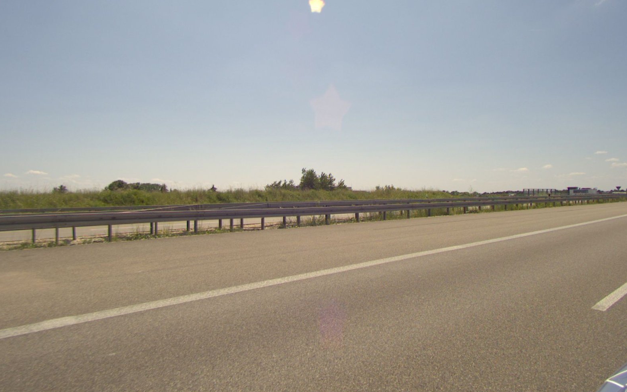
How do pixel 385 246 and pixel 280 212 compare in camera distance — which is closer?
pixel 385 246

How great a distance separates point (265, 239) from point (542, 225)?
11.1m

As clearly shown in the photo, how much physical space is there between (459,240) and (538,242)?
1.98 meters

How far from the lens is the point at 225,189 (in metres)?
32.0

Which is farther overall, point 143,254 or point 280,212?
point 280,212

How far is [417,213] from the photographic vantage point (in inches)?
890

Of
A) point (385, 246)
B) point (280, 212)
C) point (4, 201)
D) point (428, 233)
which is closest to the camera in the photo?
point (385, 246)

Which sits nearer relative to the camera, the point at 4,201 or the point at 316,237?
the point at 316,237

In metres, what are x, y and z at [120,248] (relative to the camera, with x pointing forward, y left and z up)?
(9.43, 4.63, -1.21)

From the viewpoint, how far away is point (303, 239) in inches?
439

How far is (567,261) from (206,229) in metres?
10.8

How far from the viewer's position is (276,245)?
395 inches

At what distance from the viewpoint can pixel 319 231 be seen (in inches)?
524

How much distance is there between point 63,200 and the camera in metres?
23.2

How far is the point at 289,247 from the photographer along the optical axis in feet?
32.1

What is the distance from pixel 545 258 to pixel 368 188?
117ft

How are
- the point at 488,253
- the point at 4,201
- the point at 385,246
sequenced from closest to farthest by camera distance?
the point at 488,253, the point at 385,246, the point at 4,201

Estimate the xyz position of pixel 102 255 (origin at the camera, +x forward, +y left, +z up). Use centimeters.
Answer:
(843, 455, -124)

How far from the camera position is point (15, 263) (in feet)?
24.8

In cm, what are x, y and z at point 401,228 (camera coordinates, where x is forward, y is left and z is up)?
(1438, -314, -111)

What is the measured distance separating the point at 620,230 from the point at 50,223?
1778 centimetres

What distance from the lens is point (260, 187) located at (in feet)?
113

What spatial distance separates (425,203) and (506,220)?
4.46 metres
